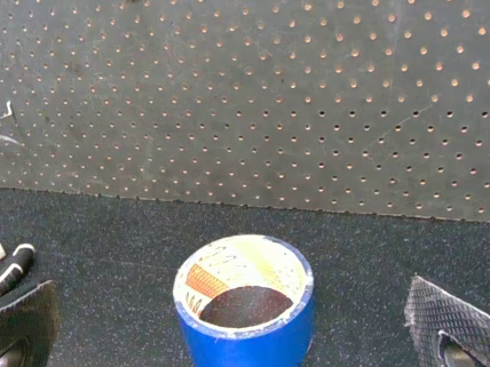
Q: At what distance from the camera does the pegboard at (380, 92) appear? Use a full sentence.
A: The pegboard has a depth from the camera of 32.5 centimetres.
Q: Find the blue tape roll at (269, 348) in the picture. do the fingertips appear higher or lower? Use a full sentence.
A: In the picture, the fingertips appear higher than the blue tape roll at (269, 348).
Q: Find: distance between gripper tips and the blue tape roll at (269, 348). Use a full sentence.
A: The distance from the fingertips to the blue tape roll is 14.3 centimetres.
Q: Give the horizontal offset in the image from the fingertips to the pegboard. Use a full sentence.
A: The TCP must translate sideways to align with the pegboard, by 11.1 centimetres right.
